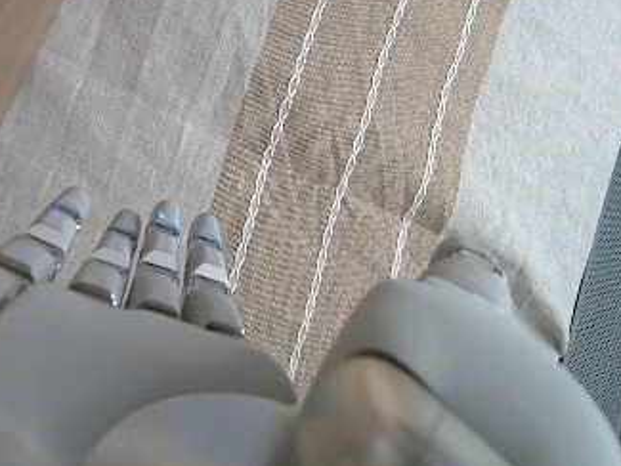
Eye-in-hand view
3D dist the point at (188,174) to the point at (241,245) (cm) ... 10.3
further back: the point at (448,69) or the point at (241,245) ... point at (448,69)
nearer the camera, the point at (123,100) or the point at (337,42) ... point at (123,100)
